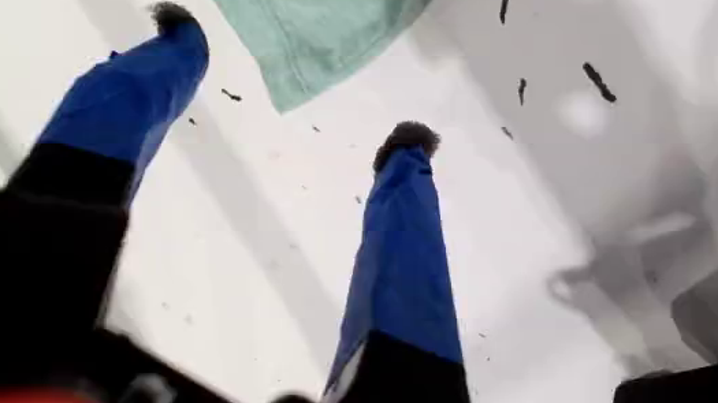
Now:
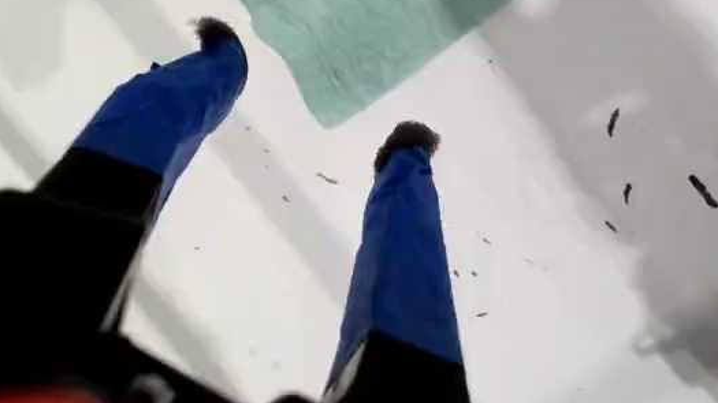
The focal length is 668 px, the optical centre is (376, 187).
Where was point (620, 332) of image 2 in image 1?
[526, 265]
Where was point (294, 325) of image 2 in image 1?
[206, 273]
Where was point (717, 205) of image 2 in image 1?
[614, 99]
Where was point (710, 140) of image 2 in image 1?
[602, 18]
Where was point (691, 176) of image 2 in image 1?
[585, 65]
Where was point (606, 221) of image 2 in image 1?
[502, 127]
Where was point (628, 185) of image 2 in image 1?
[522, 81]
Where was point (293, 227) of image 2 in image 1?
[200, 154]
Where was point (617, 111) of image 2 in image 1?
out of view
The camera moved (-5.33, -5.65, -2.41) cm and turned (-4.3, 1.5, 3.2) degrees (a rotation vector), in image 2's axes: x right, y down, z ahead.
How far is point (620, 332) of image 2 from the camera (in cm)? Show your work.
Match in image 1: (526, 265)
Lens distortion: small
Without the rotation = (526, 265) rotated by (4.3, -1.5, -3.2) degrees = (510, 206)
Shift in y = 206 - 332 = -126 px
Pixels from centre = 206 - 187 = 19 px
Depth = (focal length * move down - pixels from centre * move ahead) / shift = (668 * (-5.65) - 19 * (-2.41)) / (-126) = (-3774.2 - (-45.79)) / (-126) = -3728.41 / (-126) = 29.6 cm
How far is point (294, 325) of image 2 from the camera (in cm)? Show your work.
Match in image 1: (206, 273)
Lens distortion: small
Without the rotation = (206, 273) rotated by (4.3, -1.5, -3.2) degrees = (192, 233)
Shift in x = 192 - 294 = -102 px
Pixels from centre = 192 - 376 = -184 px
Depth = (focal length * move right - pixels from centre * move ahead) / shift = (668 * (-5.33) - (-184) * (-2.41)) / (-102) = (-3560.44 - 443.44) / (-102) = -4003.88 / (-102) = 39.3 cm
